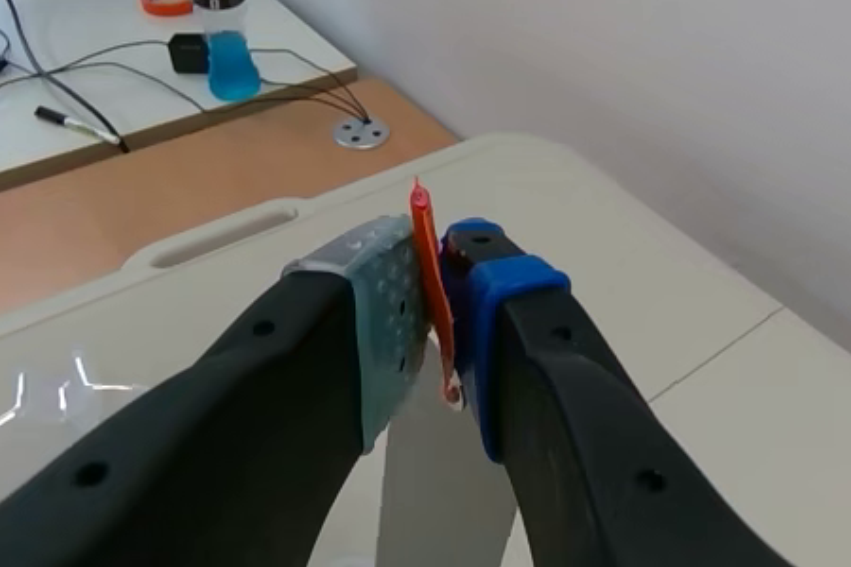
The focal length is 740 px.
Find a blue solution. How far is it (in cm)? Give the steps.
Pixel: (233, 68)
Edges: (227, 33), (237, 98)
Size in the image = √((237 - 227)² + (98 - 33)²) = 66 px
Actual size ≈ 8.8 cm
Distance = focal length · actual size / size in the image = 740 · 8.8 / 66 = 98.7 cm
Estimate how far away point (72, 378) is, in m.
0.409
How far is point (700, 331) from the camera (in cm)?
46.9
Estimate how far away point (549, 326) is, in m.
0.095
